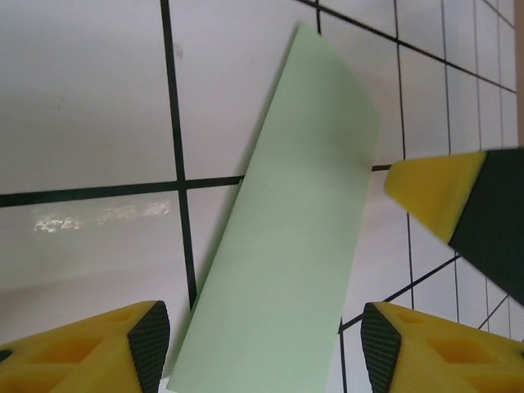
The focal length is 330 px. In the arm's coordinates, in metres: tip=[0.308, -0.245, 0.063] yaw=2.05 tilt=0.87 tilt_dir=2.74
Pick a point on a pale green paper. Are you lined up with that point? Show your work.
Pale green paper: at (260, 336)
Going straight down, the gripper lands at: (177, 285)
Error right in the image ≈ 0.046 m
Error up in the image ≈ -0.032 m
Image right, in the arm's axes = (cos(yaw), sin(yaw)) = (cos(2.05), sin(2.05)) = (-0.461, 0.887)
Image up, in the arm's axes = (-sin(yaw), cos(yaw)) = (-0.887, -0.461)
Move = error right · image right + error up · image up = 0.046 · (-0.461, 0.887) + (-0.032) · (-0.887, -0.461) = (0.007, 0.056) m
New position = tip + move = (0.308, -0.245) + (0.007, 0.056) = (0.315, -0.189) m
Distance to move = √(0.007² + 0.056²) = 0.056 m
Lined up (within 0.02 m)? 0.056 ≥ 0.02, so no
